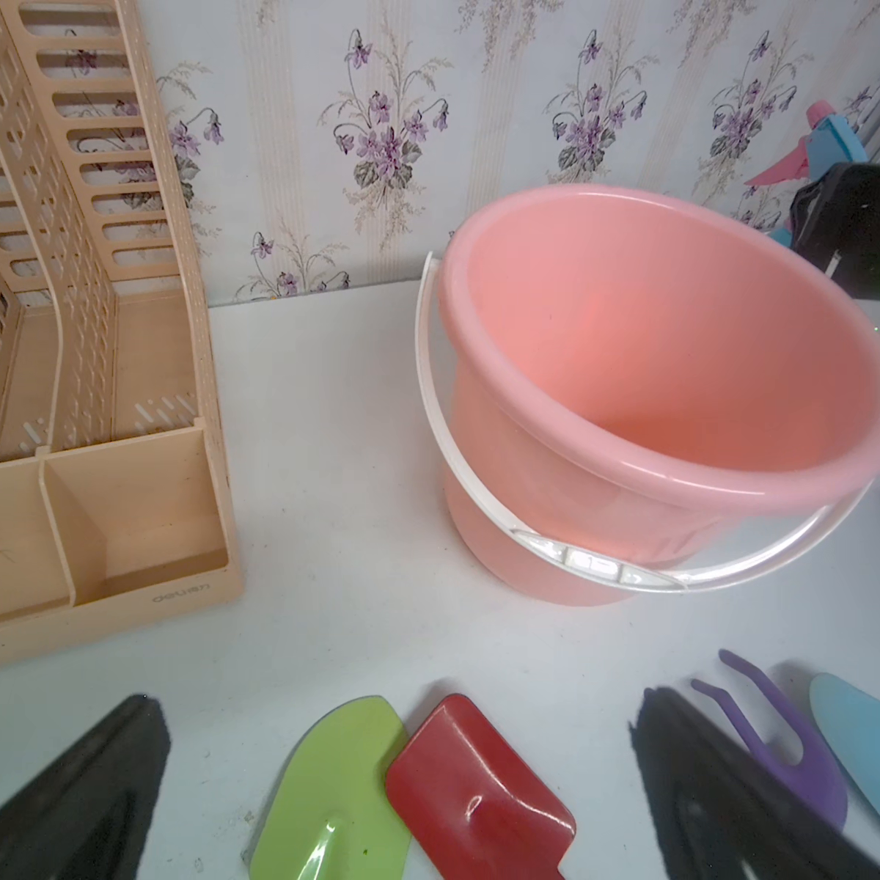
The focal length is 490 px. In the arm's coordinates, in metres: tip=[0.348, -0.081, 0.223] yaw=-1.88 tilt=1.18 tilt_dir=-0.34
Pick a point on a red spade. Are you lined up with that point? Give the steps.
Red spade: at (488, 823)
Where the gripper would land if lowered vertically: (370, 819)
Gap right in the image ≈ 0.060 m
Gap up in the image ≈ -0.002 m
Image right, in the arm's axes = (cos(yaw), sin(yaw)) = (cos(-1.88), sin(-1.88)) = (-0.304, -0.953)
Image up, in the arm's axes = (-sin(yaw), cos(yaw)) = (0.953, -0.304)
Move = gap right × image right + gap up × image up = 0.060 × (-0.304, -0.953) + (-0.002) × (0.953, -0.304) = (-0.020, -0.057) m
New position = tip + move = (0.348, -0.081) + (-0.020, -0.057) = (0.328, -0.138) m
Length of the move = √((-0.020)² + (-0.057)²) = 0.060 m
Lined up (within 0.02 m)? 0.060 ≥ 0.02, so no
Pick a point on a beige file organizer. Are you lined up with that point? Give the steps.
Beige file organizer: at (34, 526)
Where the gripper would land if lowered vertically: (370, 819)
Gap right in the image ≈ -0.203 m
Gap up in the image ≈ 0.125 m
Image right, in the arm's axes = (cos(yaw), sin(yaw)) = (cos(-1.88), sin(-1.88)) = (-0.304, -0.953)
Image up, in the arm's axes = (-sin(yaw), cos(yaw)) = (0.953, -0.304)
Move = gap right × image right + gap up × image up = -0.203 × (-0.304, -0.953) + 0.125 × (0.953, -0.304) = (0.181, 0.155) m
New position = tip + move = (0.348, -0.081) + (0.181, 0.155) = (0.529, 0.074) m
Length of the move = √(0.181² + 0.155²) = 0.238 m
Lined up (within 0.02 m)? 0.238 ≥ 0.02, so no
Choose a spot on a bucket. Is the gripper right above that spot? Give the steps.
Bucket: at (679, 386)
Where the gripper would land if lowered vertically: (370, 819)
Gap right in the image ≈ 0.199 m
Gap up in the image ≈ 0.220 m
Image right, in the arm's axes = (cos(yaw), sin(yaw)) = (cos(-1.88), sin(-1.88)) = (-0.304, -0.953)
Image up, in the arm's axes = (-sin(yaw), cos(yaw)) = (0.953, -0.304)
Move = gap right × image right + gap up × image up = 0.199 × (-0.304, -0.953) + 0.220 × (0.953, -0.304) = (0.149, -0.257) m
New position = tip + move = (0.348, -0.081) + (0.149, -0.257) = (0.497, -0.338) m
Length of the move = √(0.149² + (-0.257)²) = 0.297 m
Lined up (within 0.02 m)? 0.297 ≥ 0.02, so no
